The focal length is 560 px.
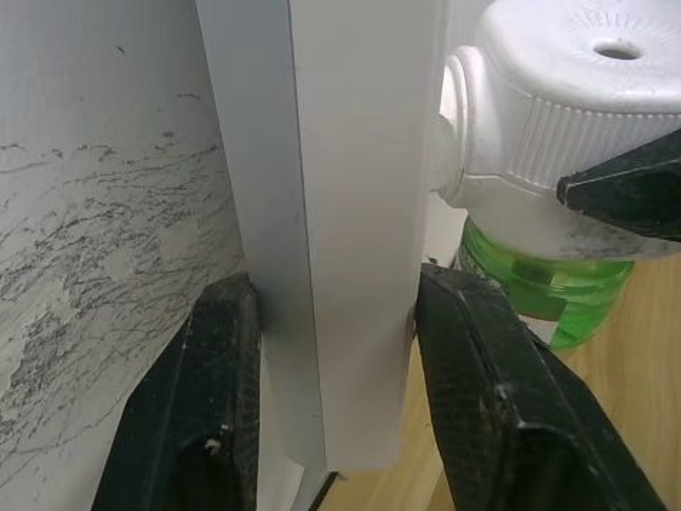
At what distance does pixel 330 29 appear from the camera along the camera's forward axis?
0.067m

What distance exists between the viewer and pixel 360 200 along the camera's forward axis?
0.261 ft

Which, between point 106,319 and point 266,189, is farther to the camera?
point 106,319

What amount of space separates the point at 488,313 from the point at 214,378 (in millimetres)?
38

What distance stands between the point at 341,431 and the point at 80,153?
0.082 m

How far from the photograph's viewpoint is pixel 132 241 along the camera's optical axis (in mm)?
141

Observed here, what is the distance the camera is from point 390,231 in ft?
0.271

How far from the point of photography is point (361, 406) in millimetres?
110

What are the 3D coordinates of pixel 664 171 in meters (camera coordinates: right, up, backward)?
(0.056, 0.015, -0.102)

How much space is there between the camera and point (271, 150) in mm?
76

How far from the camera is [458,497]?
77mm

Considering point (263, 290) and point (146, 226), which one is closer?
point (263, 290)

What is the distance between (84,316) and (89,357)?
1.3 centimetres

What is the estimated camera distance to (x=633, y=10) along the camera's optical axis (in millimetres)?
131

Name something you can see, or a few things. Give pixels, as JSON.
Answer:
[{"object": "green liquid bottle", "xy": [548, 287]}]

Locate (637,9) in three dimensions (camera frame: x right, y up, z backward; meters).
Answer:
(0.066, 0.055, -0.132)

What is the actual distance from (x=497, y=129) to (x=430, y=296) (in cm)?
4.5

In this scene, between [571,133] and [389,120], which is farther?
[571,133]
